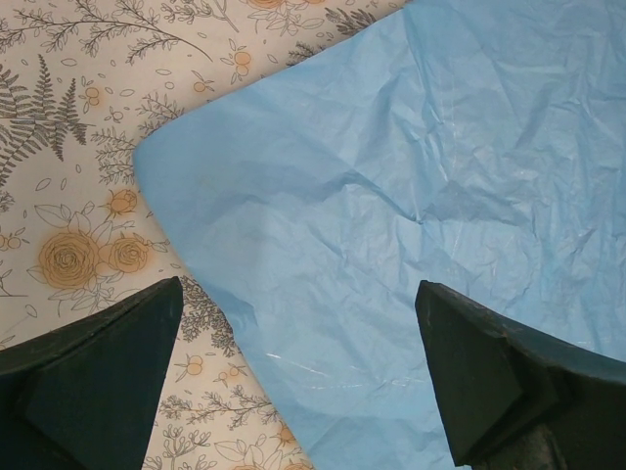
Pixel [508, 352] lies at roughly 85mm from the camera.
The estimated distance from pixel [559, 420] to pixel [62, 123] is 341mm.
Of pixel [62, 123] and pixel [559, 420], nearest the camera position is pixel [559, 420].
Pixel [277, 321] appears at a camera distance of 319mm.
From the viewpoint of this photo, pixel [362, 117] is 340mm away.
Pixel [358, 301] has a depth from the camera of 339mm.
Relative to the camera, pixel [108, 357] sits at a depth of 94mm.
